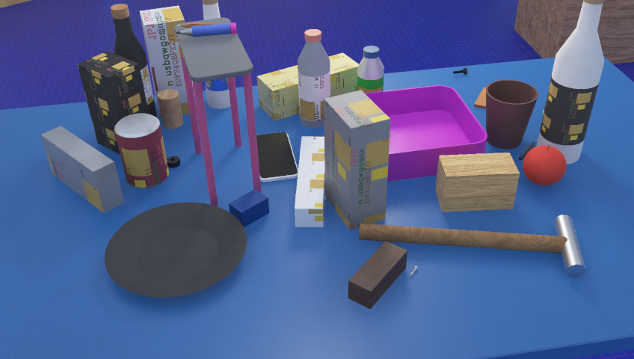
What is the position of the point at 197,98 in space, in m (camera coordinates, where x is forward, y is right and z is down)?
(0.976, -0.175, -0.119)

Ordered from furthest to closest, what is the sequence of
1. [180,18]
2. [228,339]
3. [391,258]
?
[180,18]
[391,258]
[228,339]

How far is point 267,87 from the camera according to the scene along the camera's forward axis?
1.289m

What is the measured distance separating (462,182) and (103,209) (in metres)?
0.578

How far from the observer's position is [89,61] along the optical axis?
1.166m

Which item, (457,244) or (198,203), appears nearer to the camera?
(457,244)

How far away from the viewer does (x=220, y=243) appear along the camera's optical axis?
1.015 m

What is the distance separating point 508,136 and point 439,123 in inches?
5.73

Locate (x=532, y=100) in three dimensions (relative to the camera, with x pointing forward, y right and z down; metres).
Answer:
(1.153, 0.374, -0.137)

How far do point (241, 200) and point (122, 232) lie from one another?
187mm

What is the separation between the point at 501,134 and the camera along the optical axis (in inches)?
47.09

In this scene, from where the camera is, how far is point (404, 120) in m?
1.298

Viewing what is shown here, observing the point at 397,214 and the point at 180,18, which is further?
the point at 180,18

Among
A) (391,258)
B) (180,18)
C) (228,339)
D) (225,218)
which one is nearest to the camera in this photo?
(228,339)

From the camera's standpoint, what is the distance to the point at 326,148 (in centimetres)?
104.6

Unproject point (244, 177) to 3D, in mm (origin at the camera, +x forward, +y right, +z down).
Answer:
(1161, -126, -3)

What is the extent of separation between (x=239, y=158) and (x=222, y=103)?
189mm

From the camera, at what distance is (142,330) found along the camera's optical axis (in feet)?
2.913

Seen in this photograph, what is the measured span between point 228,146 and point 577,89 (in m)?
0.616

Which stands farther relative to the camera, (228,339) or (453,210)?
(453,210)

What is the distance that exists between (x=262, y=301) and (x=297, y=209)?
0.167 metres

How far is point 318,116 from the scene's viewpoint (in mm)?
1273

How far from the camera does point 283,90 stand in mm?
1283
